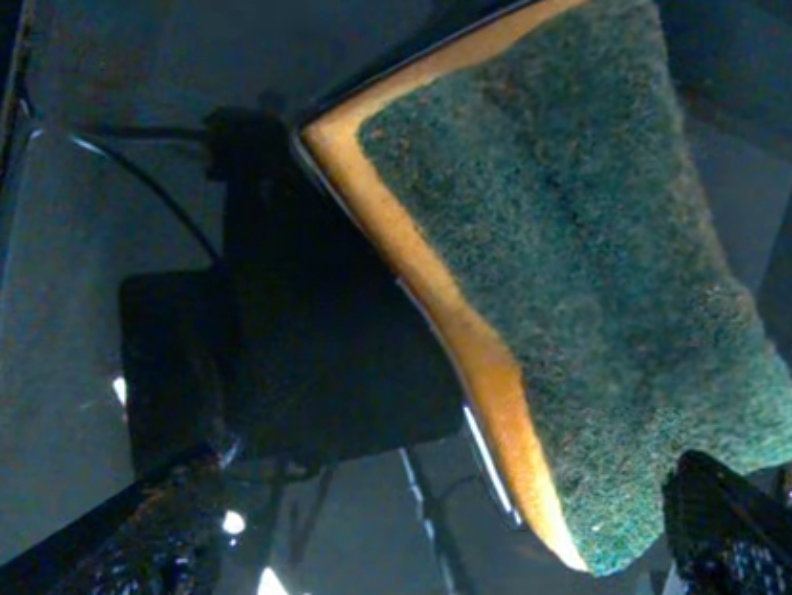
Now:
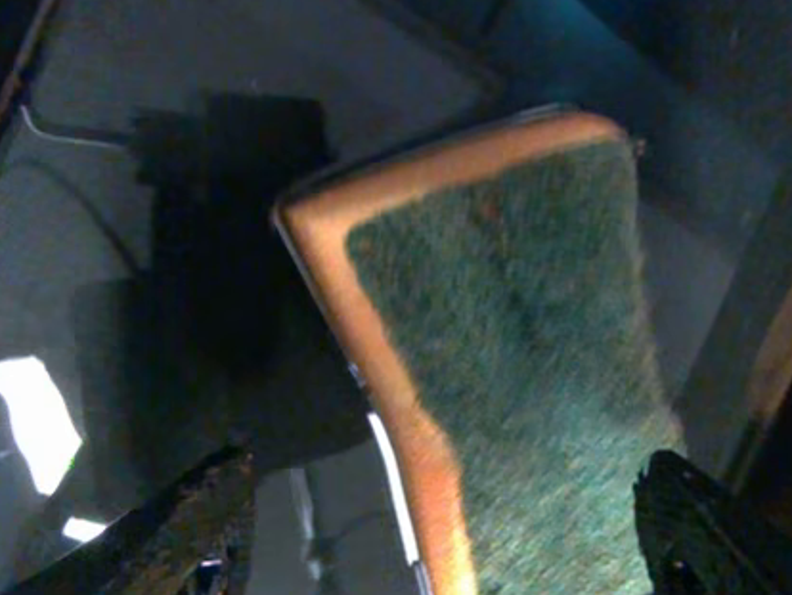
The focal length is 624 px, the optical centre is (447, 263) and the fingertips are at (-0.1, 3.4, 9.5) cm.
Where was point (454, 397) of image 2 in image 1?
[497, 287]
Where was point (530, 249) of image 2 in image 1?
[557, 122]
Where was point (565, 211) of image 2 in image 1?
[587, 74]
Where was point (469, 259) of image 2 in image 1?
[492, 140]
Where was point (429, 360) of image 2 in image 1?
[464, 249]
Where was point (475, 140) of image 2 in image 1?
[482, 26]
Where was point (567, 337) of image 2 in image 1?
[611, 213]
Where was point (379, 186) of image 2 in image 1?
[389, 81]
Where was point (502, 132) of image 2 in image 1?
[509, 13]
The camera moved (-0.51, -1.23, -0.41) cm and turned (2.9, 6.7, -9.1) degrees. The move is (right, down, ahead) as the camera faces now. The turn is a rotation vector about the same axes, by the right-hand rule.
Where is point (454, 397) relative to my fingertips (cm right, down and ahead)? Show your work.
Match in image 1: (497, 287)
Lens distortion: small
Corrected for the turn = (497, 287) rotated by (-2.9, -6.7, 9.1) degrees = (417, 320)
Disparity in y = 320 - 397 = -77 px
Pixels from centre = 320 - 263 = 57 px
Depth = (focal length * move down - pixels from centre * move ahead) / disparity = (624 * (-1.23) - 57 * (-0.41)) / (-77) = (-767.52 - (-23.37)) / (-77) = -744.15 / (-77) = 9.7 cm
Right of the camera = (x - centre x) * depth / focal length = (454 - 447) * 9.7 / 624 = 0.1 cm
Down from the camera = (y - centre y) * depth / focal length = (397 - 263) * 9.7 / 624 = 2.1 cm
From the fingertips = (right, down, depth) - fingertips = (0.1, 2.1, 9.7) - (-0.1, 3.4, 9.5) = (0.2, -1.3, 0.2) cm
Between the fingers? maybe
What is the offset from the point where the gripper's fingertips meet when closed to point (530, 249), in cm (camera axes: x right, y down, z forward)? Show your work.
Match in image 1: (557, 122)
Lens distortion: small
Corrected for the turn = (557, 122) rotated by (-2.9, -6.7, 9.1) degrees = (500, 170)
Disparity in y = 170 - 249 = -79 px
Pixels from centre = 170 - 263 = -93 px
Depth = (focal length * move down - pixels from centre * move ahead) / disparity = (624 * (-1.23) - (-93) * (-0.41)) / (-79) = (-767.52 - 38.13) / (-79) = -805.65 / (-79) = 10.2 cm
Right of the camera = (x - centre x) * depth / focal length = (530 - 447) * 10.2 / 624 = 1.4 cm
Down from the camera = (y - centre y) * depth / focal length = (249 - 263) * 10.2 / 624 = -0.2 cm
From the fingertips = (right, down, depth) - fingertips = (1.4, -0.2, 10.2) - (-0.1, 3.4, 9.5) = (1.5, -3.6, 0.7) cm
Between the fingers? no
